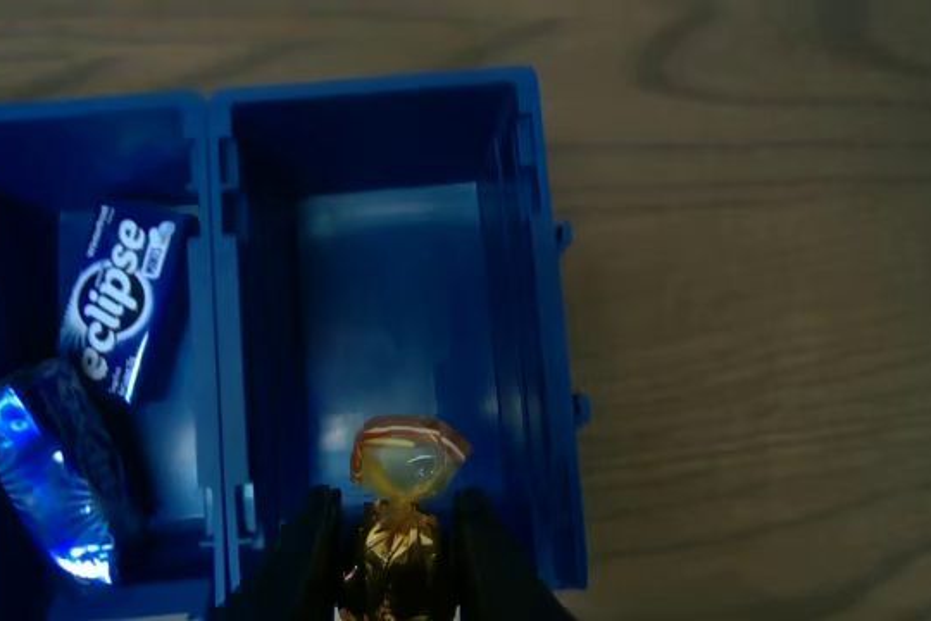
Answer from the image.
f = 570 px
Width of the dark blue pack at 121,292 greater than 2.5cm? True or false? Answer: true
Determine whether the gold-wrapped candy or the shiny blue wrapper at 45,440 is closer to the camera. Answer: the gold-wrapped candy
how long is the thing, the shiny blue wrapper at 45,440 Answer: about 7.1cm
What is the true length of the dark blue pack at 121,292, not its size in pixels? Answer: about 7.3cm
